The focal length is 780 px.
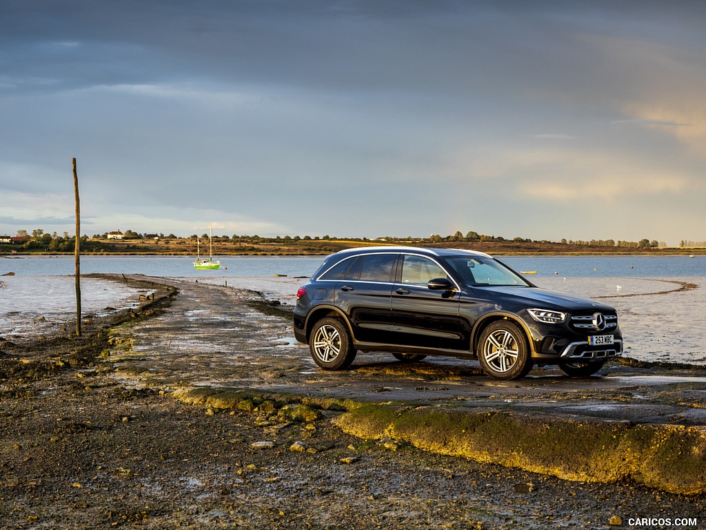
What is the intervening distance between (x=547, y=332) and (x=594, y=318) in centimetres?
89

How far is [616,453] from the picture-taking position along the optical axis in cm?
638

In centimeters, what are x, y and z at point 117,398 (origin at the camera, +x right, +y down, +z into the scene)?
(-304, 172, 1009)

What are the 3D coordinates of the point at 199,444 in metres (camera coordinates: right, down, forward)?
(-1.48, 1.72, 7.54)

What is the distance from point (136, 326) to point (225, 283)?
37545 millimetres

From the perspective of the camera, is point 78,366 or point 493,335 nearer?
point 493,335

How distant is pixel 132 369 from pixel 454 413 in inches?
268

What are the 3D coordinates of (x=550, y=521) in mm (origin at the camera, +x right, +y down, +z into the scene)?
(1295, 1679, 5129)

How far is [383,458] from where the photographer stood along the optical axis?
691 cm

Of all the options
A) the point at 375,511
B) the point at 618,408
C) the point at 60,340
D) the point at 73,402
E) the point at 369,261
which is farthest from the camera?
the point at 60,340

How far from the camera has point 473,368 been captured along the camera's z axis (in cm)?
1334

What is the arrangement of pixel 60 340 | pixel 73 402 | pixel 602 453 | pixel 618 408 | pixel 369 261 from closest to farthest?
pixel 602 453 < pixel 618 408 < pixel 73 402 < pixel 369 261 < pixel 60 340

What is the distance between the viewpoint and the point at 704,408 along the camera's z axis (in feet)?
26.1

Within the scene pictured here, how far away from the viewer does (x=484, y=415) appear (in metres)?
7.46

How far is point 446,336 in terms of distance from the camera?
11.7 metres

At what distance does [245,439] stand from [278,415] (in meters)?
1.11

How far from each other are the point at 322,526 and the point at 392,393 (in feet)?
16.1

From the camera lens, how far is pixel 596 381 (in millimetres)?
11344

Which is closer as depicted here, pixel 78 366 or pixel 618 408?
pixel 618 408

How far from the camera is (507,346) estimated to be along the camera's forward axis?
37.0ft

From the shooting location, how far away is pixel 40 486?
6184 millimetres

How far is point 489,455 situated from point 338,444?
4.79ft
